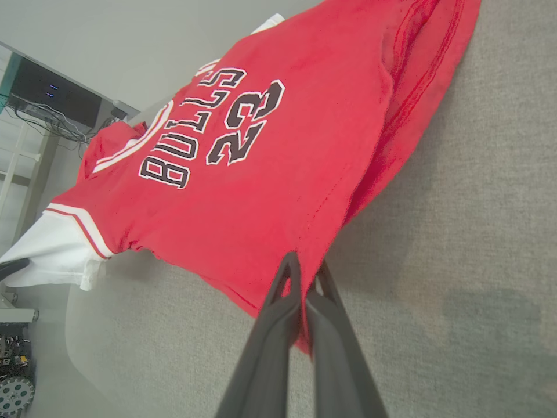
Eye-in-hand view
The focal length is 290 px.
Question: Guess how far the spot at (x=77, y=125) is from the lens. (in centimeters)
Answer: 178.3 centimeters

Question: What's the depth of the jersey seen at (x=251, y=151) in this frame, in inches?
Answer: 9.5 inches

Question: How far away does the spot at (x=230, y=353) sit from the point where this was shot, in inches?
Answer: 9.1 inches

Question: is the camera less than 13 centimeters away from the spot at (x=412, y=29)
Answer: nope

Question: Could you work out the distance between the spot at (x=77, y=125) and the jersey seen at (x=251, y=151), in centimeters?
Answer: 197.8 centimeters

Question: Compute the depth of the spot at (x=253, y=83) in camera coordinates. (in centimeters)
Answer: 28.4 centimeters

